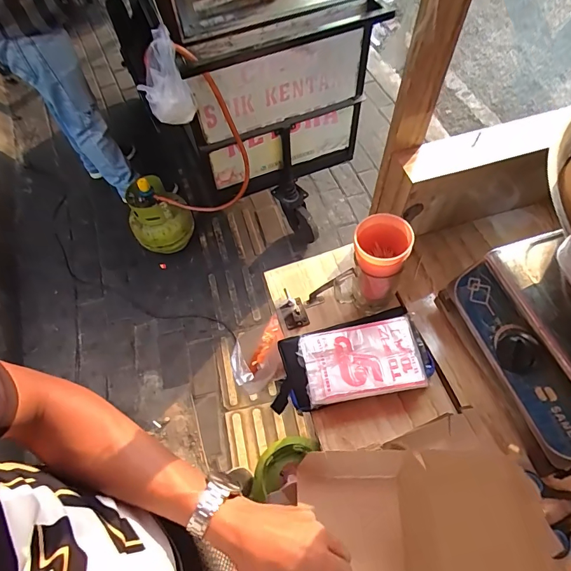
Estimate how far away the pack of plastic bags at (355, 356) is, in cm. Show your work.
Edges: (306, 372), (419, 350)
True size ≈ 16.6 cm
Apparent size = √((419 − 306)² + (372 − 350)²) = 115 px
Focal length ≈ 390 px
Depth = focal length × true size / apparent size = 390 × 16.6 / 115 = 56.3 cm
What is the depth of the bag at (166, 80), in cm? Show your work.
Edges: (152, 29), (187, 124)
True size ≈ 27.3 cm
Apparent size = √((187 − 152)² + (124 − 29)²) = 101 px
Depth = focal length × true size / apparent size = 390 × 27.3 / 101 = 105.4 cm
